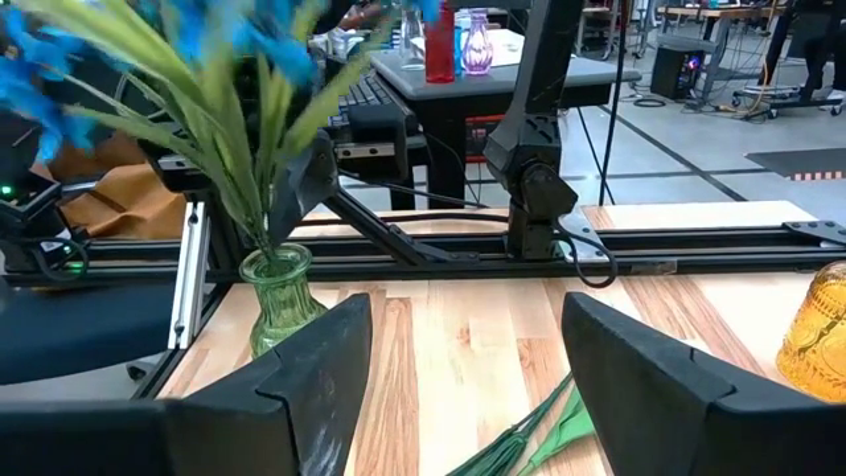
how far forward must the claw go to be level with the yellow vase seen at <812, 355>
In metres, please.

Roughly 0.191m ahead of the tips.

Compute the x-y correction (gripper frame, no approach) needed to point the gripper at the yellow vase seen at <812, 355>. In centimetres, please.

It's 29.7cm to the right and 15.0cm down in the gripper's frame.

